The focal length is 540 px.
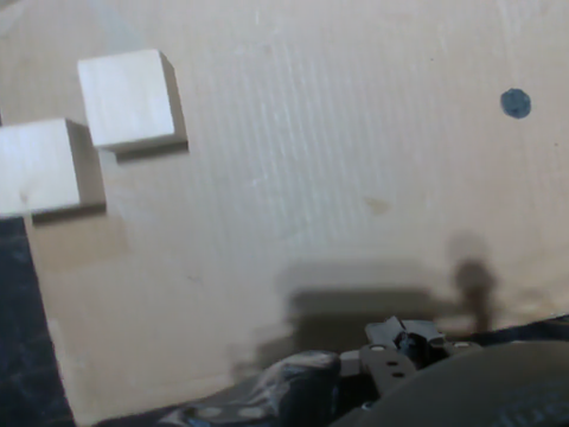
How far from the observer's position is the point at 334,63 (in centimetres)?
37.6

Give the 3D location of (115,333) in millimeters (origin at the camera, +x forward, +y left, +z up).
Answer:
(376, 116, -83)

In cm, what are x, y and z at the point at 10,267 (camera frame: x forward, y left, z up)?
(38.3, 19.0, -3.7)

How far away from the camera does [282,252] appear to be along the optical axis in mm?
376

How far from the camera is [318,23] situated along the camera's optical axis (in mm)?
376

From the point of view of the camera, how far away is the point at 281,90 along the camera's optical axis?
1.229 ft

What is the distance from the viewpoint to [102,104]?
0.322 metres

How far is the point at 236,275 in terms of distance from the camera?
37.6 centimetres

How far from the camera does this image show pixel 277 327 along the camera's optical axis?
1.236ft

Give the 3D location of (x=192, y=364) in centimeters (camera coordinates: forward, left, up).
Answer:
(37.7, 6.4, -10.5)

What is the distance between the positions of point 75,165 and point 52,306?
0.112 metres

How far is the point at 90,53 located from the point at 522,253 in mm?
331

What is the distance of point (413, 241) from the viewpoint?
37.7cm

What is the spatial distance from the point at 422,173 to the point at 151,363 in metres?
0.232

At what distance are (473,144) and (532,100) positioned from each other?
53mm

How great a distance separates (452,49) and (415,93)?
4.1 centimetres

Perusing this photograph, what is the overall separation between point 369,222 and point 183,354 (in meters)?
0.159

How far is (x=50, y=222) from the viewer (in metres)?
0.374
